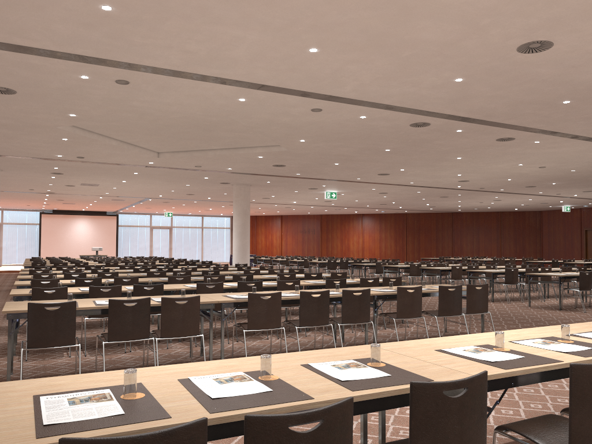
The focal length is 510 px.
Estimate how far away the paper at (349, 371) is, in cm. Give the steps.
Endpoints: (309, 363), (390, 375)
True size ~ 43.2 cm
Size in the image = sqrt((390 - 309)**2 + (375 - 363)**2) = 82 px
Depth = focal length * true size / size in the image = 510 * 43.2 / 82 = 268.7 cm
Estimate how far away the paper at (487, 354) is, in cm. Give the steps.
Endpoints: (442, 349), (523, 356)
True size ~ 50.0 cm
Size in the image = sqrt((523 - 442)**2 + (356 - 349)**2) = 81 px
Depth = focal length * true size / size in the image = 510 * 50.0 / 81 = 314.8 cm
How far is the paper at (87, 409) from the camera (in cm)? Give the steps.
Endpoints: (41, 413), (119, 404)
True size ~ 32.1 cm
Size in the image = sqrt((119 - 41)**2 + (413 - 404)**2) = 79 px
Depth = focal length * true size / size in the image = 510 * 32.1 / 79 = 207.2 cm
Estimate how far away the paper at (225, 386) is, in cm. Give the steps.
Endpoints: (189, 378), (271, 390)
True size ~ 39.4 cm
Size in the image = sqrt((271 - 189)**2 + (390 - 378)**2) = 83 px
Depth = focal length * true size / size in the image = 510 * 39.4 / 83 = 242.1 cm
